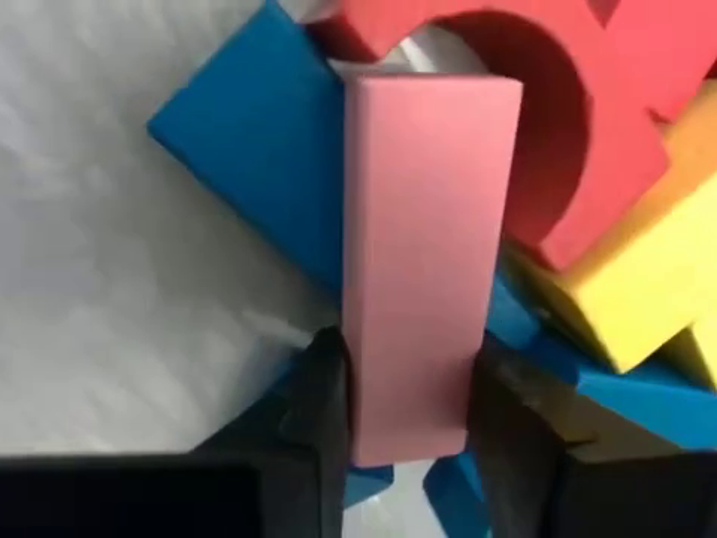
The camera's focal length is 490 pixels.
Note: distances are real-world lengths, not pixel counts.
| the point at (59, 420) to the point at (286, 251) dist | 2.7 inches. |
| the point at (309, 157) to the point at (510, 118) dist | 1.3 inches. |
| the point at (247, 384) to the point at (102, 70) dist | 2.9 inches. |
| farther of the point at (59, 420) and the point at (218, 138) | The point at (59, 420). |
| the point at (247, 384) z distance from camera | 4.6 inches. |
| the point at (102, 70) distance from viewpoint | 3.3 inches. |
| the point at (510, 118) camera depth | 2.9 inches. |
